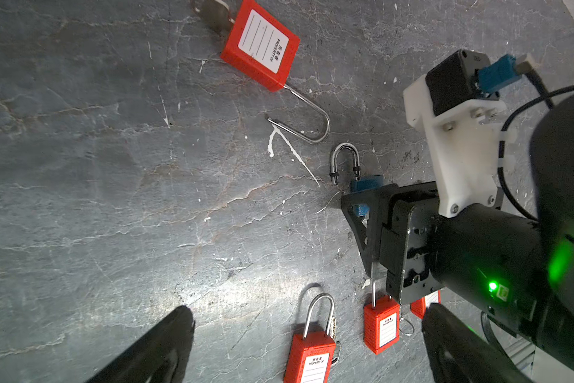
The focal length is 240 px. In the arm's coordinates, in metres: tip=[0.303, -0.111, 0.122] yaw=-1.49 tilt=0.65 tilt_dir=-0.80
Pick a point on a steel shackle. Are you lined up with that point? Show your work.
Steel shackle: pixel (325, 295)
Where the gripper would land if lowered vertically: (235, 244)
Gap right in the picture ≈ 0.088 m
Gap up in the picture ≈ -0.063 m
Picture right, in the arm's axes = (cos(yaw), sin(yaw)) = (cos(-1.49), sin(-1.49)) = (0.081, -0.997)
Picture up, in the arm's axes = (-sin(yaw), cos(yaw)) = (0.997, 0.081)
Move = gap right · picture right + gap up · picture up = 0.088 · (0.081, -0.997) + (-0.063) · (0.997, 0.081) = (-0.056, -0.093) m
Target = tip + move = (0.303, -0.111) + (-0.056, -0.093) = (0.247, -0.204) m
Length of the move = √((-0.056)² + (-0.093)²) = 0.109 m
Lined up (within 0.02 m)? 0.109 ≥ 0.02, so no
